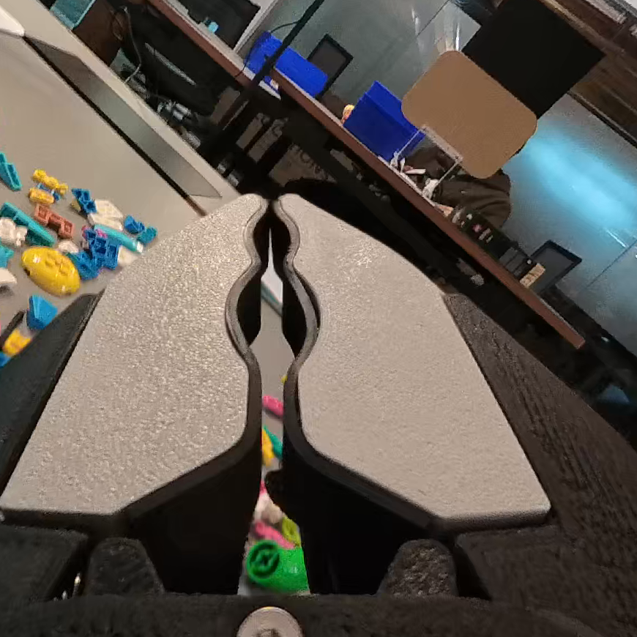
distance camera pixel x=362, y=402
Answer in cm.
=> 7.9 cm
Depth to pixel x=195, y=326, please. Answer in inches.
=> 3.4 in
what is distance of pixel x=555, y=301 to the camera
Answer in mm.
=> 3845 mm
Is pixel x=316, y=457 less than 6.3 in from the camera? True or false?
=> true
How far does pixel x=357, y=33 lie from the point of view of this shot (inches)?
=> 152.2 in
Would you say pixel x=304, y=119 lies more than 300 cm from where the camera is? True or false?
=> false
